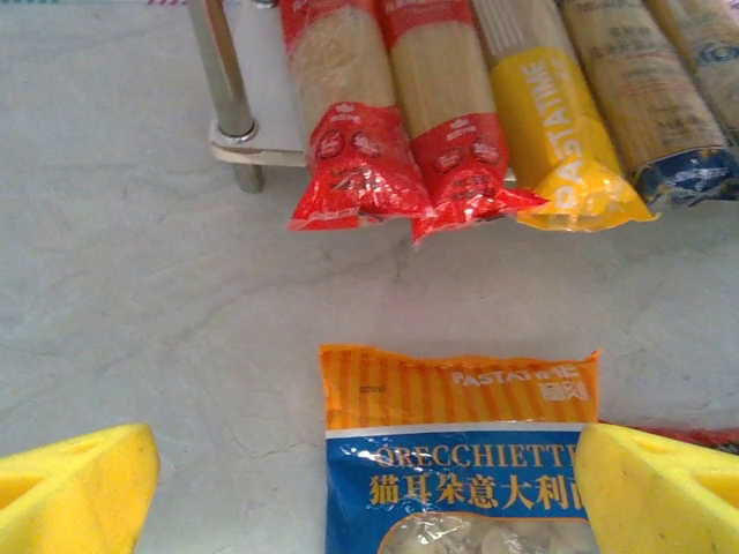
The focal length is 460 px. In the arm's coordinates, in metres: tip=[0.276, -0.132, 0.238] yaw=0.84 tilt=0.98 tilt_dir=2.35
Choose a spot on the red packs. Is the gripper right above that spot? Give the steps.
Red packs: pixel (346, 127)
Going straight down, the gripper lands at: (335, 505)
Offset right in the image ≈ -0.001 m
Offset up in the image ≈ 0.195 m
Image right, in the arm's axes = (cos(yaw), sin(yaw)) = (cos(0.84), sin(0.84)) = (0.667, 0.745)
Image up, in the arm's axes = (-sin(yaw), cos(yaw)) = (-0.745, 0.667)
Move = offset right × image right + offset up × image up = -0.001 × (0.667, 0.745) + 0.195 × (-0.745, 0.667) = (-0.146, 0.129) m
Goal = tip + move = (0.276, -0.132) + (-0.146, 0.129) = (0.130, -0.003) m
Distance to move = √((-0.146)² + 0.129²) = 0.195 m
Lined up (within 0.02 m)? 0.195 ≥ 0.02, so no
